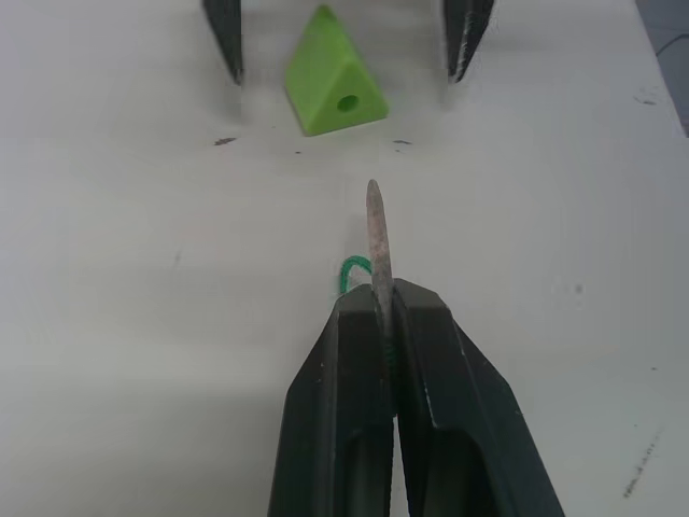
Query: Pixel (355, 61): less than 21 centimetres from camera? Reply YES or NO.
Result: YES
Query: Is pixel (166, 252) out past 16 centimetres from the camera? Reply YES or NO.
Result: NO
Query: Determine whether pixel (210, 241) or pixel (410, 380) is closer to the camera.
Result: pixel (410, 380)
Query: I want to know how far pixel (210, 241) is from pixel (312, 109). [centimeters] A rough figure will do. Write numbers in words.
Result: six centimetres
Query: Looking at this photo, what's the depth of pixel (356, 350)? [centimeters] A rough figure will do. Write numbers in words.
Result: seven centimetres
